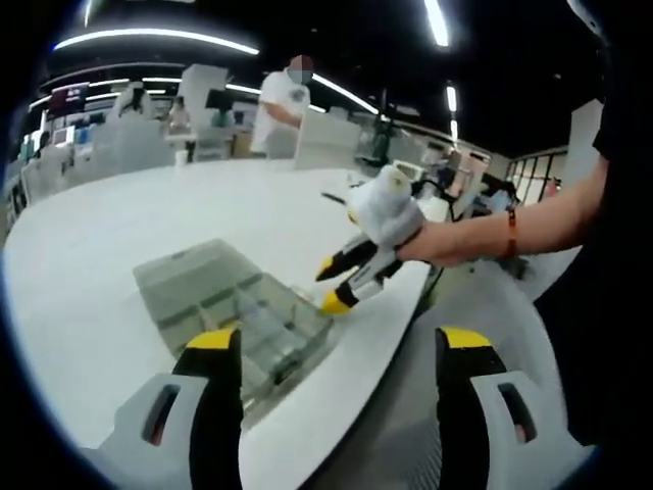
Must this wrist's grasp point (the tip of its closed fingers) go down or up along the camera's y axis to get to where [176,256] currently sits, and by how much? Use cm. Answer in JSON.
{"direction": "up", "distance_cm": 2.3}

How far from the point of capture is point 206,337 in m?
0.087

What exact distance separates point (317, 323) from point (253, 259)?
0.202 m

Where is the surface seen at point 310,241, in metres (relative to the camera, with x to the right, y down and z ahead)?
(-0.055, 0.007, 0.481)

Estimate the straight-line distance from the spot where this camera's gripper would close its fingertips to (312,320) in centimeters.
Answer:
11.0

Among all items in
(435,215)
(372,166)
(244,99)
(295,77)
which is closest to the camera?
(435,215)

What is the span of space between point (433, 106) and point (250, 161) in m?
4.798

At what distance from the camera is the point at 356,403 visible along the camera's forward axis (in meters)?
0.182

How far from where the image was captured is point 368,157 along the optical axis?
1965 millimetres

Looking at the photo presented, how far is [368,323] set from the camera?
0.300 m

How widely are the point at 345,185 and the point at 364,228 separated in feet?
2.951

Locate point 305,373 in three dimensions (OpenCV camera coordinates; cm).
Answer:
(-3.3, 15.0, 20.7)

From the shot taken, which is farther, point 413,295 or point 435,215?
point 435,215

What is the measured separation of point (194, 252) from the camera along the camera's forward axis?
0.286 meters

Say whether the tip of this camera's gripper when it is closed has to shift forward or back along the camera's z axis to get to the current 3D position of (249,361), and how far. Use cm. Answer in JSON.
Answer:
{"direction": "forward", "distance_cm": 3.1}

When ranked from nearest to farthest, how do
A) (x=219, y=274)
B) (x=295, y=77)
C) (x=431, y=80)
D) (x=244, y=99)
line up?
(x=219, y=274), (x=295, y=77), (x=431, y=80), (x=244, y=99)

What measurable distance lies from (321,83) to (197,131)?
3.123m

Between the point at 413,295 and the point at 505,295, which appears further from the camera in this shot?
the point at 413,295

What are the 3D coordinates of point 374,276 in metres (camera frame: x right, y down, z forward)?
(0.046, 0.044, 0.249)

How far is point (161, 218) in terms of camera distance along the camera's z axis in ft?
1.305

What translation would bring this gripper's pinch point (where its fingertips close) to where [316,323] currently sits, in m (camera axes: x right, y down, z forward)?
(-0.018, 0.041, 0.098)

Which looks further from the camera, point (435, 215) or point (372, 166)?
point (372, 166)

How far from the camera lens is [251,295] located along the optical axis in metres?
0.263

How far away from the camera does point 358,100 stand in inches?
174.26

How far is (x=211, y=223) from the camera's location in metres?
0.444

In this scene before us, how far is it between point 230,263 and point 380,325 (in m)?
0.241

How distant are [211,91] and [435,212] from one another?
3.846 meters
